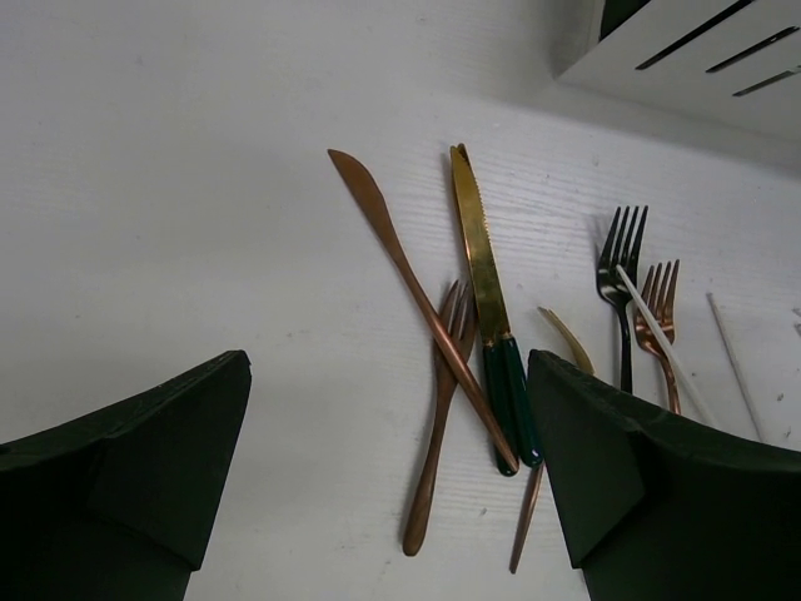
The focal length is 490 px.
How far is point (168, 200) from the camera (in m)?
0.26
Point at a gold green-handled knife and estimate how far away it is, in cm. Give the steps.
Pixel: (505, 372)
Opposite edges: (459, 147), (522, 461)
Span in the image = √((522 - 459)² + (461 - 147)²) = 320 px
Physical span ≈ 19.1 cm
Depth = focal length × physical span / span in the image = 490 × 19.1 / 320 = 29.2 cm
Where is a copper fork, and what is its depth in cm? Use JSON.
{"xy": [660, 288], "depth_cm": 31.0}
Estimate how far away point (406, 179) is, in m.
0.28
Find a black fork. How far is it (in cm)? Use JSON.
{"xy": [618, 251], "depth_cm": 30.2}
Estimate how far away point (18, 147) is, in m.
0.25
